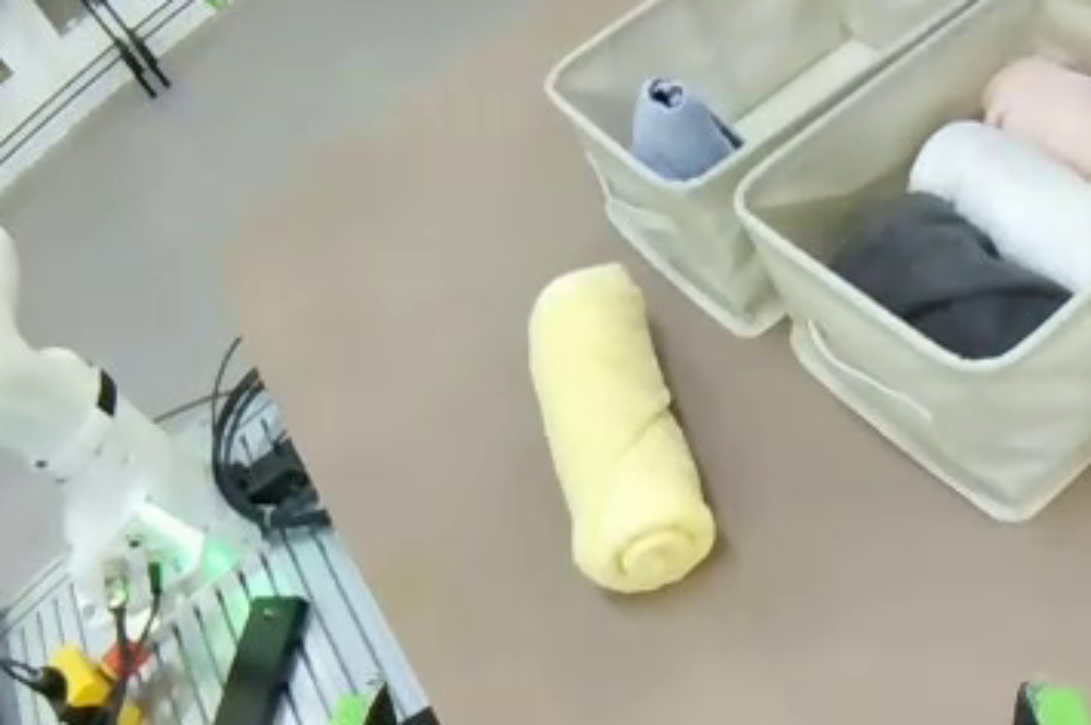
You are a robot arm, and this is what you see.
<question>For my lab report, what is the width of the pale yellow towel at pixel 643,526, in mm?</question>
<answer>78</answer>
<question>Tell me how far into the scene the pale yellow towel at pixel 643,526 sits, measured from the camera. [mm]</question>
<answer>626</answer>
